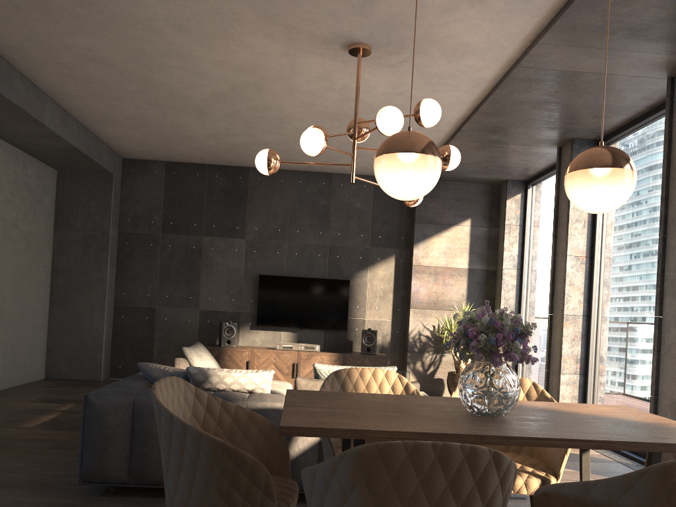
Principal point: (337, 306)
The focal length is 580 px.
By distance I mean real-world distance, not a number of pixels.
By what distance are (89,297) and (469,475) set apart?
740 centimetres

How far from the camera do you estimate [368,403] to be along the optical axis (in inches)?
86.4

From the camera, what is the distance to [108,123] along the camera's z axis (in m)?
6.52

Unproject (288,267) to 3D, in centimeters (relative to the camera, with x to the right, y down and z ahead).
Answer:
(-69, -56, 819)

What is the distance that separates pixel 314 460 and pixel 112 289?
5.63 meters

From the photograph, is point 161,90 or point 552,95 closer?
point 552,95

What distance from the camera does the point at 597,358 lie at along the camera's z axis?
19.1 feet

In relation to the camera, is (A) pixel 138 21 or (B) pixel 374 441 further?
(A) pixel 138 21

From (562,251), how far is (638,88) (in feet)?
6.22

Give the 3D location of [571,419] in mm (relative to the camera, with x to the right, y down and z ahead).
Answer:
(832, 401, 2079)

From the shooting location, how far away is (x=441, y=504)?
1.29 m

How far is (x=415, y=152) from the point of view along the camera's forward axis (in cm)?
194

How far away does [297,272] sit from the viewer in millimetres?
8208

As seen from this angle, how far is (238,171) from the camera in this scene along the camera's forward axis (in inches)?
321

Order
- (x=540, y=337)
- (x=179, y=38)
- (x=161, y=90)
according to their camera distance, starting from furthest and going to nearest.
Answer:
(x=540, y=337)
(x=161, y=90)
(x=179, y=38)

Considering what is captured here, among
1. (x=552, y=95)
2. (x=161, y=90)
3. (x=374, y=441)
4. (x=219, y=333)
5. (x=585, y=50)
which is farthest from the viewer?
(x=219, y=333)

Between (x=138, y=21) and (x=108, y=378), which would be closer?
(x=138, y=21)

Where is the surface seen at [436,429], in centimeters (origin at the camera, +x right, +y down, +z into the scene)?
(30, 37, 175)

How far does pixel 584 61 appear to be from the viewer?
4.20 metres

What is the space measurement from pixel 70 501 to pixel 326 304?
208 inches

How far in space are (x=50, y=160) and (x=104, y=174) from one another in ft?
2.39

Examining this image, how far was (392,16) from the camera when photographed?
12.5ft

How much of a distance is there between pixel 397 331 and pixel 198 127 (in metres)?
3.81
